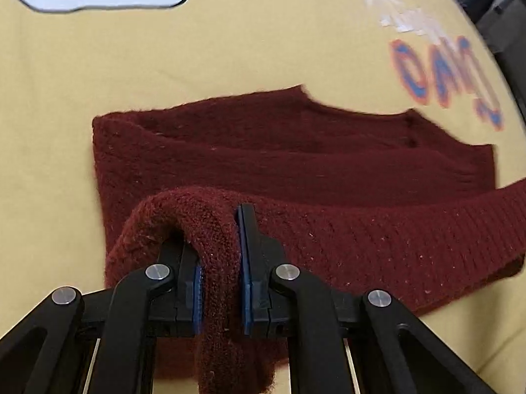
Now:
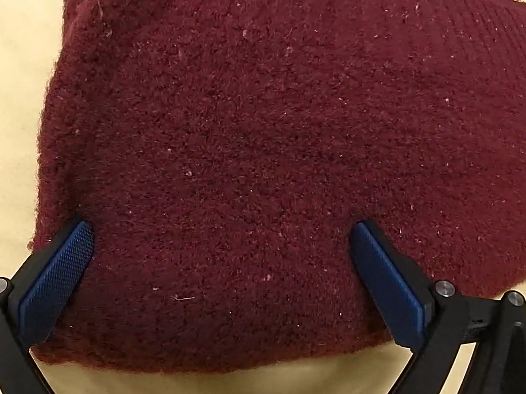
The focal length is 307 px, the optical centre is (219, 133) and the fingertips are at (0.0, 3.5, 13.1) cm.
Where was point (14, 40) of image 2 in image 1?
[43, 171]
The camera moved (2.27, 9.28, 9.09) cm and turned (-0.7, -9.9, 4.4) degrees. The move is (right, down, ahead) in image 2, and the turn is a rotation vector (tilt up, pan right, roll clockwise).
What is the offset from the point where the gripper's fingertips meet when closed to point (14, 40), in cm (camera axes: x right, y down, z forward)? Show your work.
Match in image 1: (43, 171)
Lens distortion: too large to triangulate
Depth ≈ 14.9 cm
Right of the camera ≈ -12.4 cm
Down from the camera ≈ -5.6 cm
From the fingertips = (right, down, depth) − fingertips = (-12.4, -5.6, 14.9) − (0.0, 3.5, 13.1) = (-12.4, -9.1, 1.8) cm
If I closed now, would that point be between the fingertips? no
